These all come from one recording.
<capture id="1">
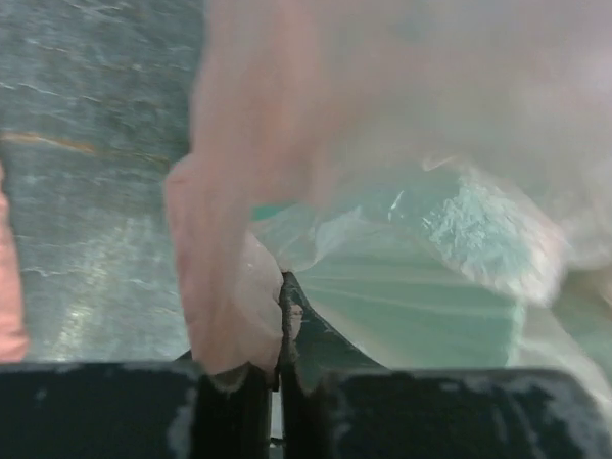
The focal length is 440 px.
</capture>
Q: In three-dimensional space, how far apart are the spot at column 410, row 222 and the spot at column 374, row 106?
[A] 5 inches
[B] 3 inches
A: B
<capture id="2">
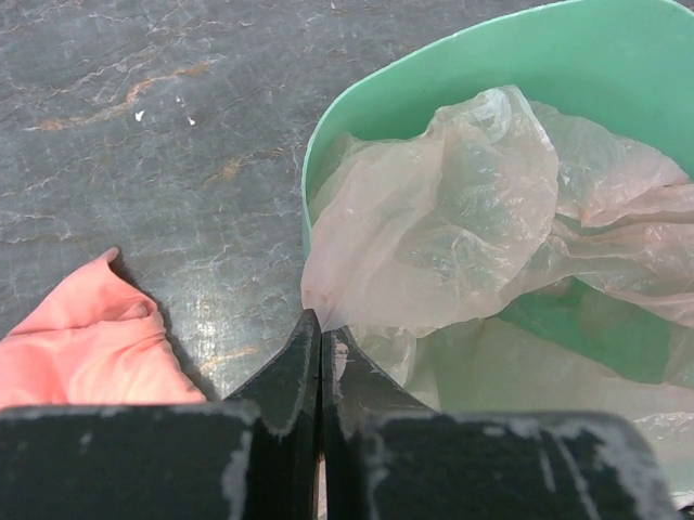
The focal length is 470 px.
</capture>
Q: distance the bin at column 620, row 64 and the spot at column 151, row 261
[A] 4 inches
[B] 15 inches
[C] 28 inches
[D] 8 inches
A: B
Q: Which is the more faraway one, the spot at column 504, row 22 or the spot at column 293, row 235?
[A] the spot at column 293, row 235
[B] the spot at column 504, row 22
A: A
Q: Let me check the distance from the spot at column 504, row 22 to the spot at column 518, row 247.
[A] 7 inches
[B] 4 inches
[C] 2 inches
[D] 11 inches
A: B
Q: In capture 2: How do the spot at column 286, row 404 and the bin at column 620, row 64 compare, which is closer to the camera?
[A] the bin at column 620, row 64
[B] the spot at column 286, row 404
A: B
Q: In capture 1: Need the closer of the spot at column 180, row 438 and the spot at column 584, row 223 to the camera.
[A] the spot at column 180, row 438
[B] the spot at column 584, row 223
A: A
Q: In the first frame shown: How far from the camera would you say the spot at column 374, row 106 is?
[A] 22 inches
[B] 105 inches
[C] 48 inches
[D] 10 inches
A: D
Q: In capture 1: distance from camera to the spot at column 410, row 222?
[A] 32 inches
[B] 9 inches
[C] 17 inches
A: B
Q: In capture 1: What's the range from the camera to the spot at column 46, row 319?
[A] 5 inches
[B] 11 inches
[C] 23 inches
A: B
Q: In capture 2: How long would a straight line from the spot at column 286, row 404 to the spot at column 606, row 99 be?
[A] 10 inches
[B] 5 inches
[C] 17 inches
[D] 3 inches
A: A
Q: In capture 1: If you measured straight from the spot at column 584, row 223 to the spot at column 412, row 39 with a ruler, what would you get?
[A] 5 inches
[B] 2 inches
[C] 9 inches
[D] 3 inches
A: A
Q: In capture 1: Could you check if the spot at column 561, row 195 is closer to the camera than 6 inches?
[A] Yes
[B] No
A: B
